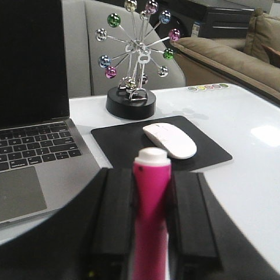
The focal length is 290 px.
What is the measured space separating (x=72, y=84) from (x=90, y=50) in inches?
4.19

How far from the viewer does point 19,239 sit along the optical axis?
0.240 ft

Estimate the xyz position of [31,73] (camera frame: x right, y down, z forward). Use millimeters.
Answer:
(-175, -109, 471)

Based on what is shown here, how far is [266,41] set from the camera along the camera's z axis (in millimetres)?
1473

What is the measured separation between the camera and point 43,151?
17.31 inches

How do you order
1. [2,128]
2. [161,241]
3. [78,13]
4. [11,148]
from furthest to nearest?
[78,13] → [2,128] → [11,148] → [161,241]

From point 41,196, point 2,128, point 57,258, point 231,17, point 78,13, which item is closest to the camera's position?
point 57,258

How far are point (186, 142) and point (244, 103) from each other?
307 mm

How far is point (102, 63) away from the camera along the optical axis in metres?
0.52

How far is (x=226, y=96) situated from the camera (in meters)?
0.74

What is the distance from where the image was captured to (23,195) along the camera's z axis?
364 millimetres

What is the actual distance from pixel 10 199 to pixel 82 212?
30.8cm

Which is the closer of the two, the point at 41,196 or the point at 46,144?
the point at 41,196

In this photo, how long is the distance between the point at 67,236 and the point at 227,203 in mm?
367

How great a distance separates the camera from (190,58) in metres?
1.50

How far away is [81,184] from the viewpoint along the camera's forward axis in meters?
0.39

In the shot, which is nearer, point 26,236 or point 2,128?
point 26,236

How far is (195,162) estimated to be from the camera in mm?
476

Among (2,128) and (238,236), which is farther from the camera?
(2,128)

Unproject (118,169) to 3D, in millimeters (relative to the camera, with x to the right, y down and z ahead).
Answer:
(-8, 12, 115)

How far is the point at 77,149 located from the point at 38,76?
0.14 metres

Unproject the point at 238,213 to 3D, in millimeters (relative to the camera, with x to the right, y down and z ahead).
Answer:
(134, 101, 392)

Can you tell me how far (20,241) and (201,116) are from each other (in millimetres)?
584
